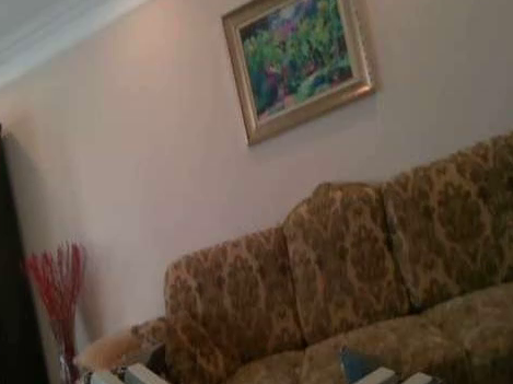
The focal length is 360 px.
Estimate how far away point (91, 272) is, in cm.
249.6
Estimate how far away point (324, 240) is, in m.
1.841
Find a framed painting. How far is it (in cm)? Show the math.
Location: (298, 51)
Edge pixels: (233, 70), (367, 34)
Apparent span = sqrt((367 - 233)**2 + (70 - 34)**2) = 139 px
Real span ~ 80.5 cm
Depth = focal length * real span / apparent span = 360 * 80.5 / 139 = 208.5 cm
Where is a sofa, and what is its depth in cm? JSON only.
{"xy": [370, 277], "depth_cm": 174.0}
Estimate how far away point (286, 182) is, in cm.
218.9
